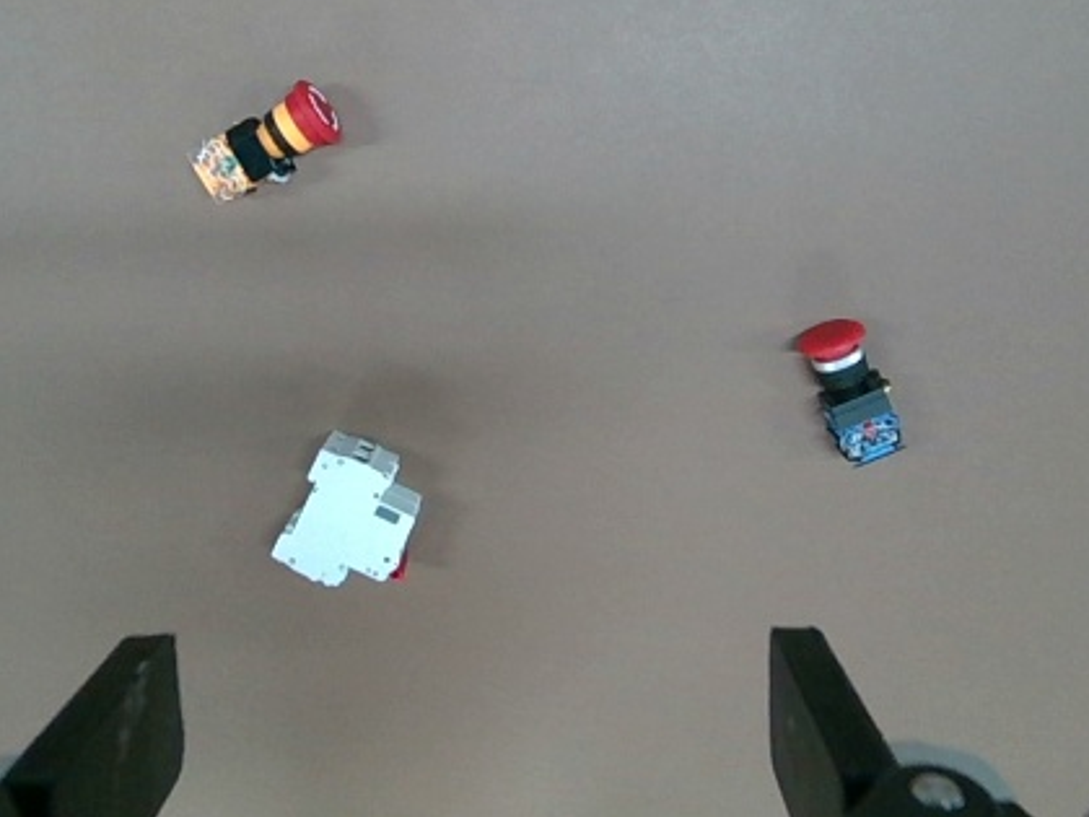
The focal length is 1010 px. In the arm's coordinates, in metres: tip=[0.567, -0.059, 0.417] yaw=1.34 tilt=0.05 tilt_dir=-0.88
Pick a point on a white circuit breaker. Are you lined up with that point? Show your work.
White circuit breaker: at (359, 514)
Where the gripper would land: (536, 274)
Gap right in the picture ≈ -0.102 m
Gap up in the picture ≈ -0.131 m
Picture right, in the arm's axes = (cos(yaw), sin(yaw)) = (cos(1.34), sin(1.34)) = (0.229, 0.973)
Picture up, in the arm's axes = (-sin(yaw), cos(yaw)) = (-0.973, 0.229)
Move = gap right · picture right + gap up · picture up = -0.102 · (0.229, 0.973) + (-0.131) · (-0.973, 0.229) = (0.104, -0.129) m
Target = tip + move = (0.567, -0.059) + (0.104, -0.129) = (0.671, -0.188) m
Length of the move = √(0.104² + (-0.129)²) = 0.166 m
Lined up (within 0.02 m)? 0.166 ≥ 0.02, so no
